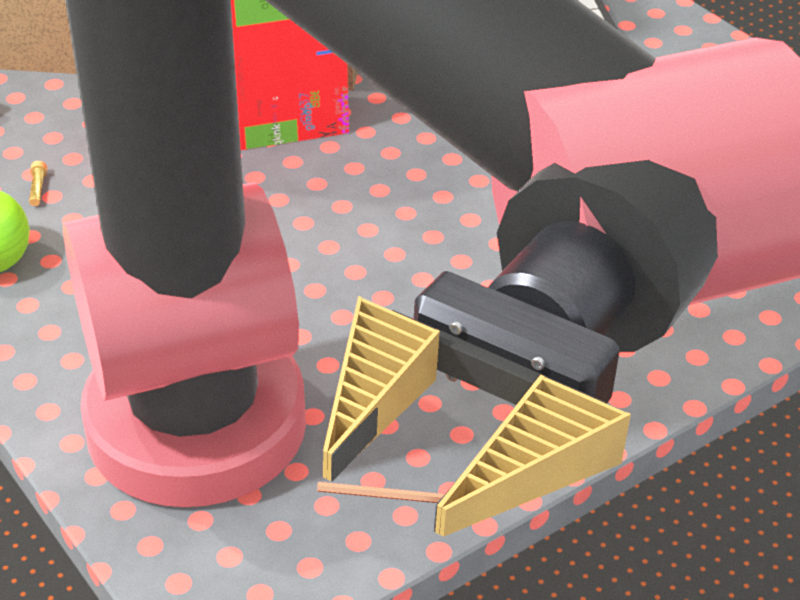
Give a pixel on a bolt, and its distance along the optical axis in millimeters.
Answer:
(37, 181), 1191 millimeters

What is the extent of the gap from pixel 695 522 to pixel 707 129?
1.585m

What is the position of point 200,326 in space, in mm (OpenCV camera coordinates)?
(-112, 15, 890)

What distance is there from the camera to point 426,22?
0.649 m

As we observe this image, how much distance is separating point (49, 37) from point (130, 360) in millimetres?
500

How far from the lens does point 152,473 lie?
0.941 metres

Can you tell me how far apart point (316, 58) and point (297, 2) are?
20.81 inches

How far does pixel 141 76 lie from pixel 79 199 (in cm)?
43.3

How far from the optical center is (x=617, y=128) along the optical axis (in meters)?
0.623

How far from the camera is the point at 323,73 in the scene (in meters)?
1.209

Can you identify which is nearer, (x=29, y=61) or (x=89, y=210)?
(x=89, y=210)

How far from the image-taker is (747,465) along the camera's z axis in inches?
87.50

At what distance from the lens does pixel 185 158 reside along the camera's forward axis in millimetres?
815

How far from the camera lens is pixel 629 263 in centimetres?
61.1

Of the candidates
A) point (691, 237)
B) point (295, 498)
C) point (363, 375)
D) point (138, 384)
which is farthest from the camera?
point (295, 498)

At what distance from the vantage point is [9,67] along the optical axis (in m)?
1.321

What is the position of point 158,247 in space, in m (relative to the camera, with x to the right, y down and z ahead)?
(-0.130, -0.028, 0.854)

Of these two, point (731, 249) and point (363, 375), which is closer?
point (363, 375)
